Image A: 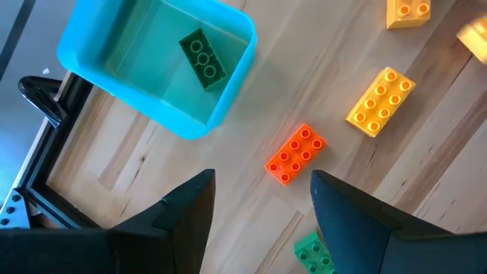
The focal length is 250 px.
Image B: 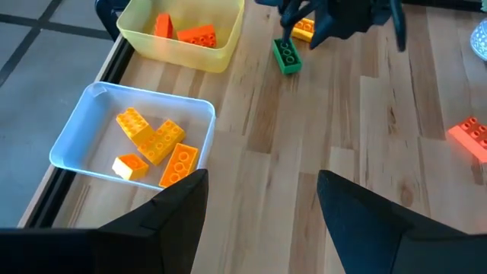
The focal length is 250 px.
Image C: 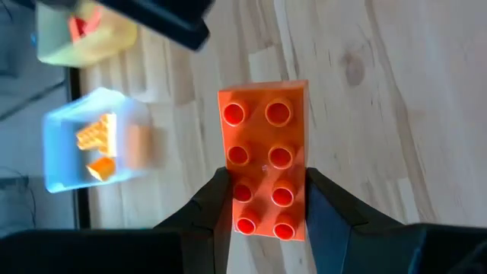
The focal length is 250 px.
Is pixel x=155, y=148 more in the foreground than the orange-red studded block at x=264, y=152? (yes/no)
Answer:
no
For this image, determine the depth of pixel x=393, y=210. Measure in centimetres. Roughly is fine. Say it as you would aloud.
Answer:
twenty-two centimetres
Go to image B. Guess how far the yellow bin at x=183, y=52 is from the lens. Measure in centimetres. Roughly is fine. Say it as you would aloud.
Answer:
forty centimetres
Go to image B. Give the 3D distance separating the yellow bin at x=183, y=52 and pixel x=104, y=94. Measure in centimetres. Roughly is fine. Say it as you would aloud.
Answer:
fourteen centimetres
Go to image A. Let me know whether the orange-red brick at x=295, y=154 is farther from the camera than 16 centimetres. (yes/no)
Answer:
yes
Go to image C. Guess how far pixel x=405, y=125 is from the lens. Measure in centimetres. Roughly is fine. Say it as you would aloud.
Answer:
twenty-two centimetres
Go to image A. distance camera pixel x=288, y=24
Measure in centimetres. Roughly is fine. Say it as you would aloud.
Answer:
twenty-seven centimetres
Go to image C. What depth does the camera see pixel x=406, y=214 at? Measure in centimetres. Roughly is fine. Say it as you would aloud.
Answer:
twenty-one centimetres
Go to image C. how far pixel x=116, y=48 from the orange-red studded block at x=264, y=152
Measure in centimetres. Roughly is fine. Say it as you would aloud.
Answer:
forty-two centimetres
